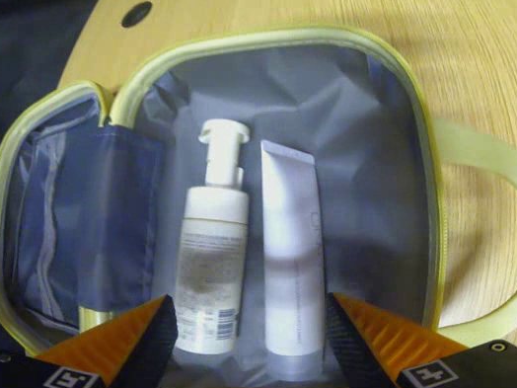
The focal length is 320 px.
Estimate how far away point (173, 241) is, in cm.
23.6
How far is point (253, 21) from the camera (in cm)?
30.1
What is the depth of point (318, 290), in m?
0.183
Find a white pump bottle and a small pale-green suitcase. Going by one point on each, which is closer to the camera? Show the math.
White pump bottle: pixel (211, 247), depth ≈ 19.8 cm
Small pale-green suitcase: pixel (424, 128), depth ≈ 14.0 cm
Comparison: 14.0 < 19.8
Closer: small pale-green suitcase
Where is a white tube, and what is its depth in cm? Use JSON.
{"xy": [291, 261], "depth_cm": 18.8}
